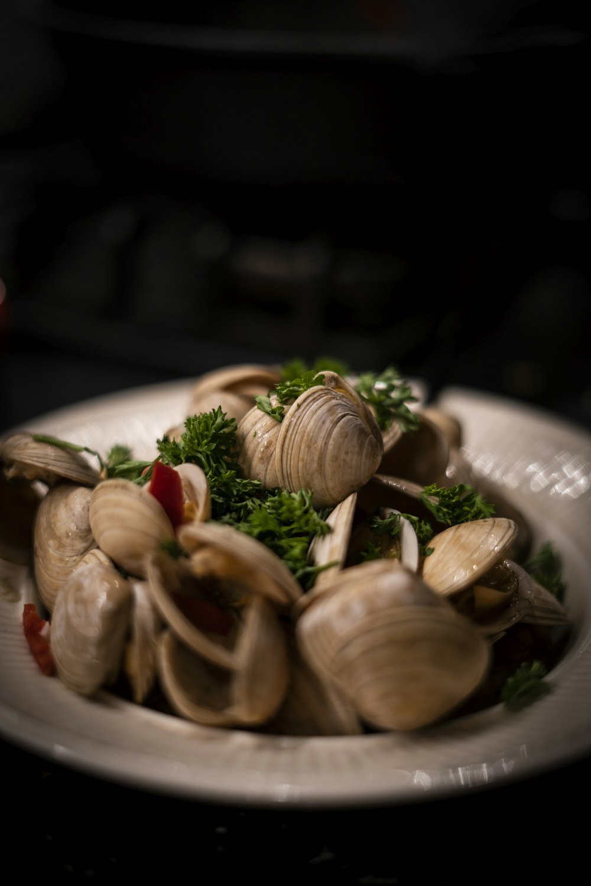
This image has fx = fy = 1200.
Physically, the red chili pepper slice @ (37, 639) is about 0.025 m in length.
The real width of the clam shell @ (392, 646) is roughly 0.051 m.
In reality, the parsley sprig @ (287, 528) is 0.028 m wide.
